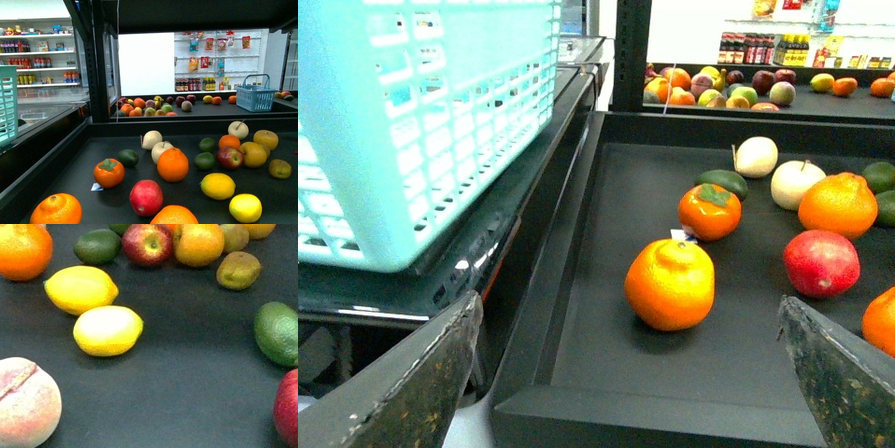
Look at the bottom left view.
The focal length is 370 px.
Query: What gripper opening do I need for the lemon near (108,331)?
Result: approx. 0.086 meters
